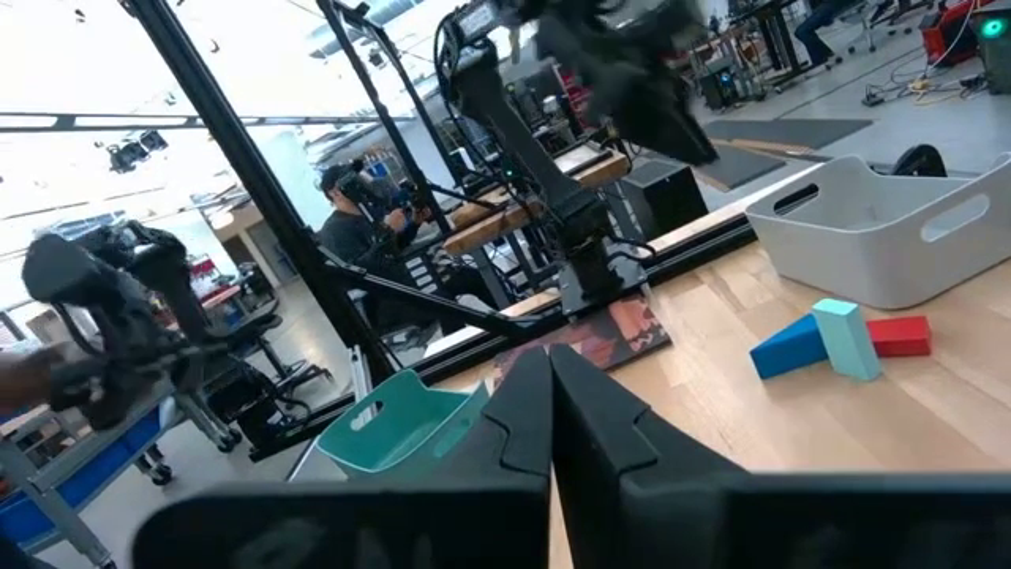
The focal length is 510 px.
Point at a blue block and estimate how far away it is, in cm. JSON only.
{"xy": [792, 350], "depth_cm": 41.6}
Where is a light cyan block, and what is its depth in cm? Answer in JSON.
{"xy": [838, 313], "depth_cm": 36.2}
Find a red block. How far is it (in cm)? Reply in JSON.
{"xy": [901, 334], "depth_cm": 37.8}
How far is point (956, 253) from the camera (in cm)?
40.5
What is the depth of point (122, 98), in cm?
320.3
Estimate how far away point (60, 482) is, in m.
2.731
